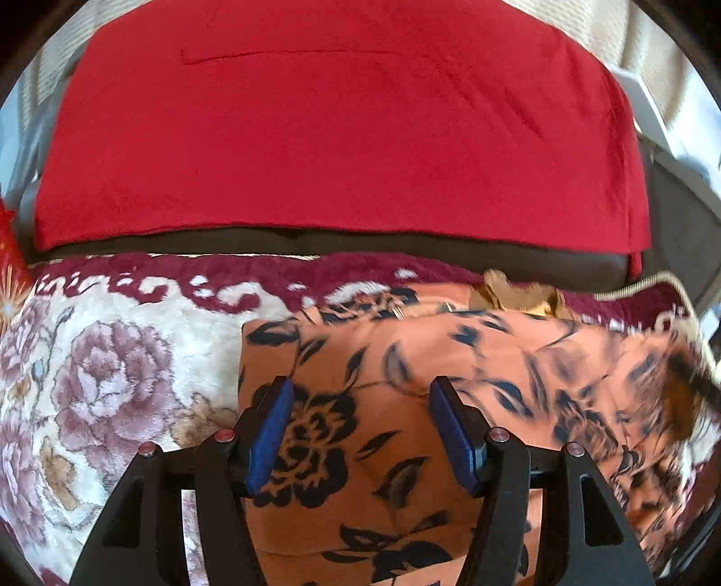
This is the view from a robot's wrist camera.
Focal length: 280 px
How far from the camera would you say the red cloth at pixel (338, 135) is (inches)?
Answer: About 10.7 in
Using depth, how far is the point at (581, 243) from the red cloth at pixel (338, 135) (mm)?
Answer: About 382 mm
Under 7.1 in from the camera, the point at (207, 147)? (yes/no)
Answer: No
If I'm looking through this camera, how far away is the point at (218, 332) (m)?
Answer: About 0.205 m
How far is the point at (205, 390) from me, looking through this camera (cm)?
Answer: About 17.2 cm
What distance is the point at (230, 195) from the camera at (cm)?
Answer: About 27.4 cm
